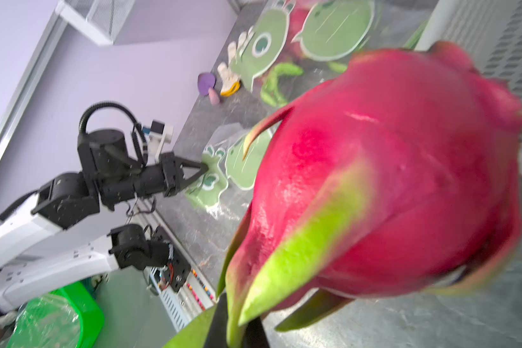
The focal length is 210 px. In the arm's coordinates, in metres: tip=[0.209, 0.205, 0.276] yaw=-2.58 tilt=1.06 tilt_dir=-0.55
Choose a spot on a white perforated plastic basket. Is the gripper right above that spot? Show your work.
White perforated plastic basket: pixel (465, 19)
Going straight down, the gripper lands at: (360, 298)
Error right in the image ≈ 0.179 m
Error up in the image ≈ 0.268 m
Image right, in the arm's axes = (cos(yaw), sin(yaw)) = (cos(-2.58), sin(-2.58)) = (-0.846, -0.533)
Image up, in the arm's axes = (-sin(yaw), cos(yaw)) = (0.533, -0.846)
Move = error right × image right + error up × image up = 0.179 × (-0.846, -0.533) + 0.268 × (0.533, -0.846) = (-0.009, -0.322) m
New position = tip + move = (0.209, 0.205) + (-0.009, -0.322) = (0.200, -0.117) m
Length of the move = √((-0.009)² + (-0.322)²) = 0.322 m
Lined up (within 0.02 m)? 0.322 ≥ 0.02, so no
